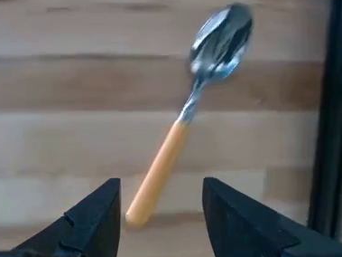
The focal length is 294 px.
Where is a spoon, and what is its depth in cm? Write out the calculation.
Position in the image: (191, 111)
Endpoints: (130, 225), (240, 4)
Span in the image = sqrt((240 - 130)**2 + (225 - 4)**2) = 247 px
Physical span ~ 20.8 cm
Depth = focal length * physical span / span in the image = 294 * 20.8 / 247 = 24.8 cm
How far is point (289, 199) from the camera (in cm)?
28.7
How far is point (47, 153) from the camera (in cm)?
23.4
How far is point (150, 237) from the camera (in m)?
0.26
